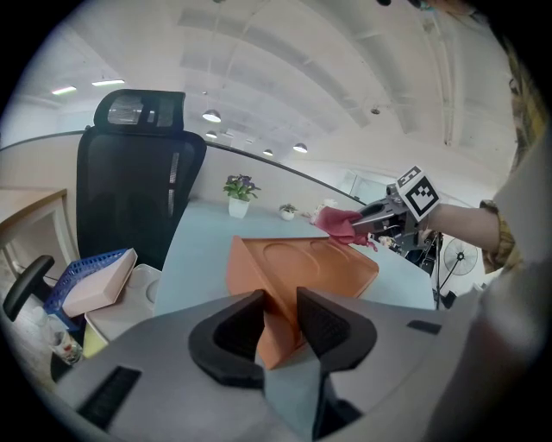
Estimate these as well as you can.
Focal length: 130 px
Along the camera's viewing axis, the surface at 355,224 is 0.25 metres out.
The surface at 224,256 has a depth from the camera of 0.25 metres.
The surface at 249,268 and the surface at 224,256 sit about 0.14 metres from each other.
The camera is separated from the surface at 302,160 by 5.01 metres.
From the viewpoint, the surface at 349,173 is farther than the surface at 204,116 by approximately 1.69 metres.
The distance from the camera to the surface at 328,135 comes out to 3.94 metres.
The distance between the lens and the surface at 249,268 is 0.13 metres.
